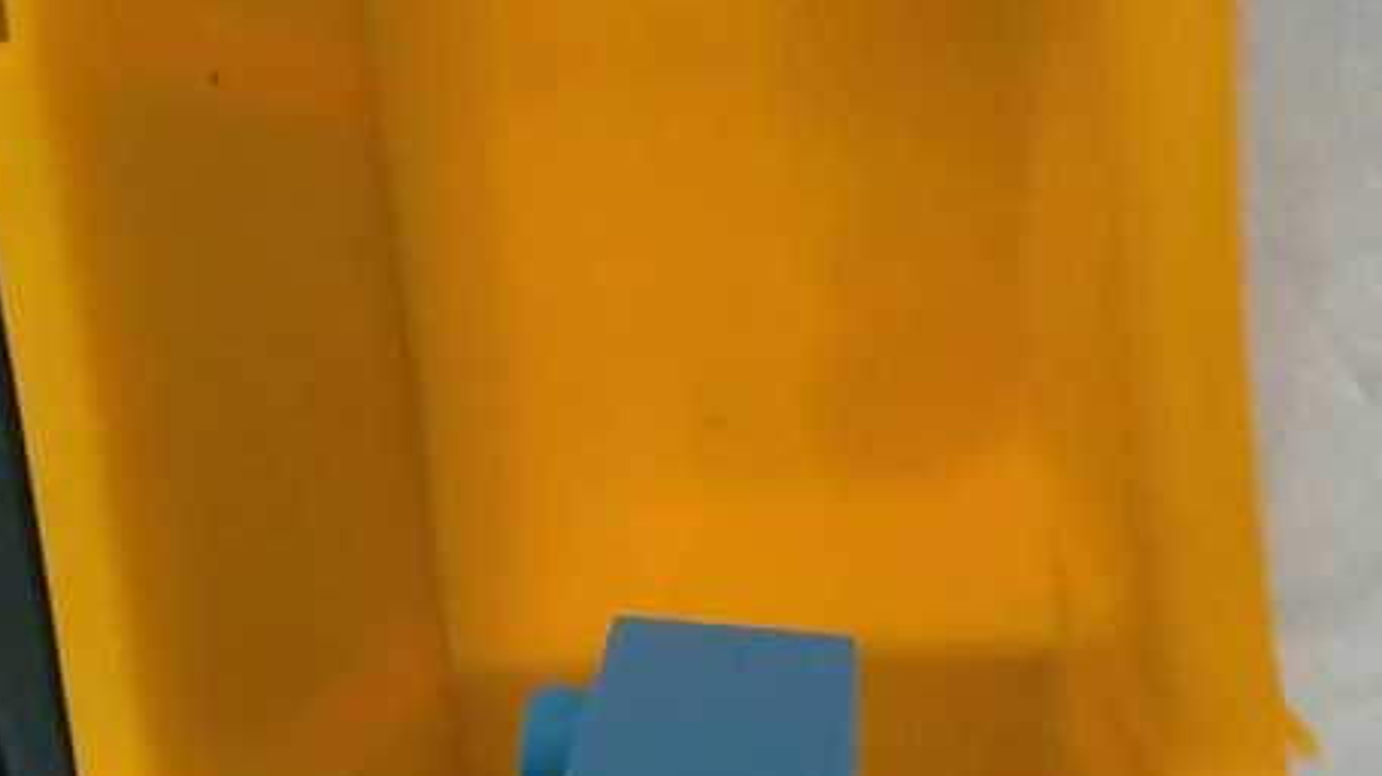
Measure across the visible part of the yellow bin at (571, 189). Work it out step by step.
True size ~ 11.8 cm
Edges: (16, 380), (1244, 380)
Size in the image = 1244 - 16 = 1228 px
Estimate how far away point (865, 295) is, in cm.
17.5
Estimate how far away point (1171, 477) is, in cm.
10.1
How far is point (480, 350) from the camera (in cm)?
18.9
